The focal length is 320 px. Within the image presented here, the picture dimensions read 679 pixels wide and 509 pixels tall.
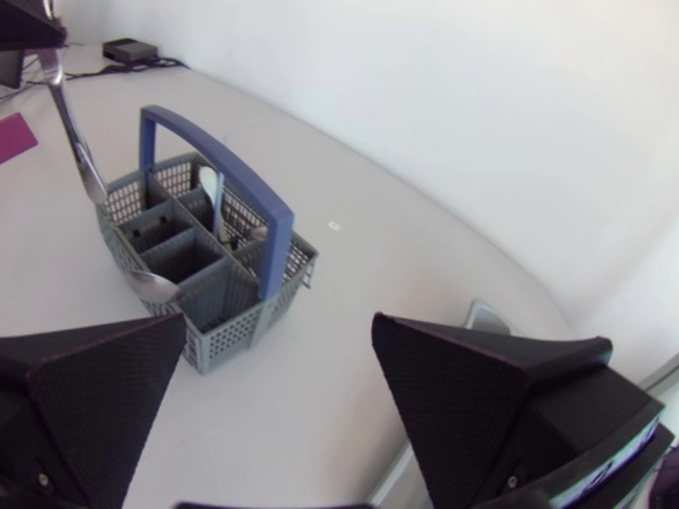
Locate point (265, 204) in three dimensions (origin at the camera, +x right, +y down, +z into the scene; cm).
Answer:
(-5.0, -3.4, 21.2)

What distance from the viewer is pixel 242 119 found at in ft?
2.267

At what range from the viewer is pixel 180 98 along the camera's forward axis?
684mm

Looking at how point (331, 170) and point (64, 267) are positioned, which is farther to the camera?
point (331, 170)

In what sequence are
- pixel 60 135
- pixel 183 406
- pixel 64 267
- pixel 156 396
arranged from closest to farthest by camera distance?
1. pixel 156 396
2. pixel 183 406
3. pixel 64 267
4. pixel 60 135

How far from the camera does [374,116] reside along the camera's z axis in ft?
2.247

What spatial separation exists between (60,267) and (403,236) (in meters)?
0.566

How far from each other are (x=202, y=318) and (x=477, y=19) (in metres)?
0.683

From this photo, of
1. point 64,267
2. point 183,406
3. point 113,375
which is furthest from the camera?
point 64,267

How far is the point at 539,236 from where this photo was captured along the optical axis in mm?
631

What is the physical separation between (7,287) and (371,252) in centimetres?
56.3

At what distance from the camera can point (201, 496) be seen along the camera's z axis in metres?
0.229

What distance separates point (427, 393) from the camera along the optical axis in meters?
0.081

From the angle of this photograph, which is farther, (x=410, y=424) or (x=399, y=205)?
(x=399, y=205)

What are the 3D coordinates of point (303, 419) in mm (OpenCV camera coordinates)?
(-33, 184, 324)

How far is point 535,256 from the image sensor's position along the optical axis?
0.660 metres

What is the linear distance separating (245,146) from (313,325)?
41.3cm

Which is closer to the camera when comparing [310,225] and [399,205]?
[310,225]

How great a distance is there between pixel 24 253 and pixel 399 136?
2.465ft

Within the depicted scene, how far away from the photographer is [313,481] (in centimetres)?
28.0

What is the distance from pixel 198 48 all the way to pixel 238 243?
82.4cm

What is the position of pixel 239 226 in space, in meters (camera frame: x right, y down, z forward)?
(-0.112, -0.031, 0.351)

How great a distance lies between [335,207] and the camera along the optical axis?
1.897 ft
